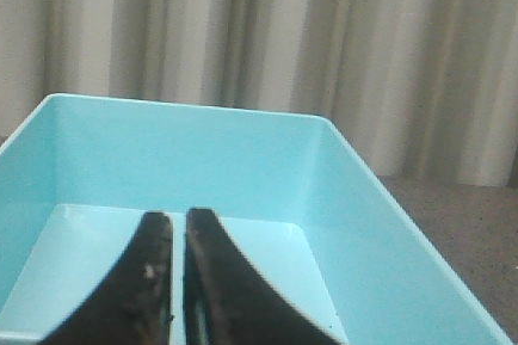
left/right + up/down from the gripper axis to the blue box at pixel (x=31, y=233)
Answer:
left by 10.4 cm and down by 16.4 cm
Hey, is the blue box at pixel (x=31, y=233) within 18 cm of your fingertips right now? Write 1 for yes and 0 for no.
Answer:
0
